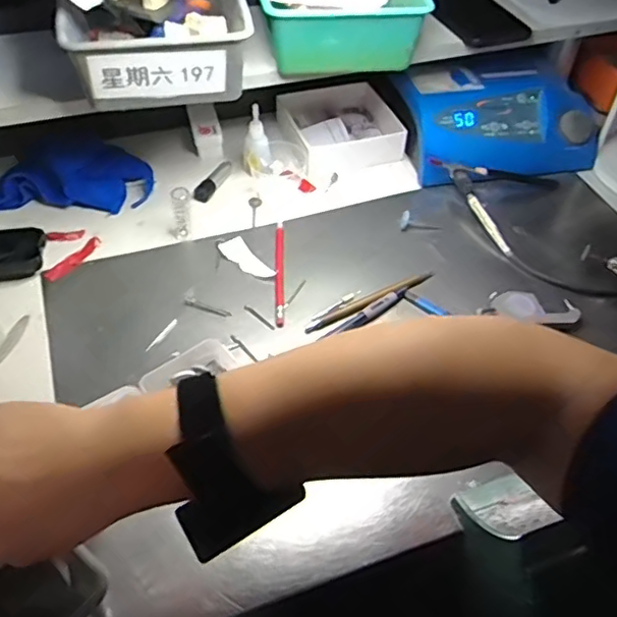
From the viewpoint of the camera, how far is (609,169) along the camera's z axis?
80.6cm

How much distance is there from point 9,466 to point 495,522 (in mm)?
308

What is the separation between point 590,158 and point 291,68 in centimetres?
39.8

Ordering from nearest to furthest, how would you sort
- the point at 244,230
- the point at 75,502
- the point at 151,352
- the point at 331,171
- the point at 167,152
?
the point at 75,502, the point at 151,352, the point at 244,230, the point at 331,171, the point at 167,152

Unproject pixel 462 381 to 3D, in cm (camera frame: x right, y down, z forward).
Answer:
(7.6, 3.6, 29.8)

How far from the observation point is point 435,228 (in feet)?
2.17

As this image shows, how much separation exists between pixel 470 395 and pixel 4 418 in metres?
0.24

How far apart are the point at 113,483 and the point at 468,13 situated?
70.1cm

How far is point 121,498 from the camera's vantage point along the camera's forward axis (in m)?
0.29

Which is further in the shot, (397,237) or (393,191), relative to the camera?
(393,191)

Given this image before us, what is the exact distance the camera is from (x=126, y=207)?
67.5cm

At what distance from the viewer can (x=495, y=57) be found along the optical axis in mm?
759

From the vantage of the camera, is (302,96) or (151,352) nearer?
(151,352)

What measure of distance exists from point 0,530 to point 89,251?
0.39 m

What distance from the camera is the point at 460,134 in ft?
2.28

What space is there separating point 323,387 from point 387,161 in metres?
0.50

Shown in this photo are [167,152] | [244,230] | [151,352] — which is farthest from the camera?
[167,152]

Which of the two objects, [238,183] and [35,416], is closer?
[35,416]

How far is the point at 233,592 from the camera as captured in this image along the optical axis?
41.0cm

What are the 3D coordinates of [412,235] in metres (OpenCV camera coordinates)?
(0.112, -0.078, 0.652)

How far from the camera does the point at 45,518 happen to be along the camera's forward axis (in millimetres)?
282

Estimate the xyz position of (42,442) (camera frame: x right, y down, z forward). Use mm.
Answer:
(-130, 65, 296)

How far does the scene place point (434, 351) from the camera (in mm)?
309
